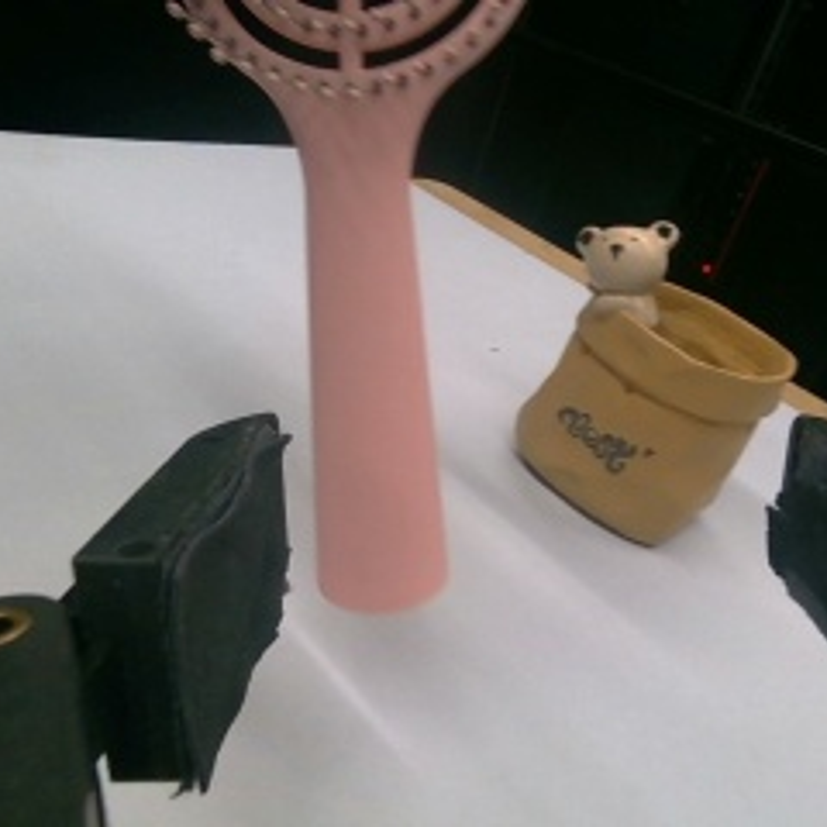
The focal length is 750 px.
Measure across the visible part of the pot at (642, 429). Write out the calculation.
True size ≈ 9.8 cm
Edges: (559, 493), (695, 293)
Apparent size = √((695 - 559)² + (493 - 293)²) = 242 px
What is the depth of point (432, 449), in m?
0.170
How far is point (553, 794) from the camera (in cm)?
18.4
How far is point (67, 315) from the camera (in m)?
0.302
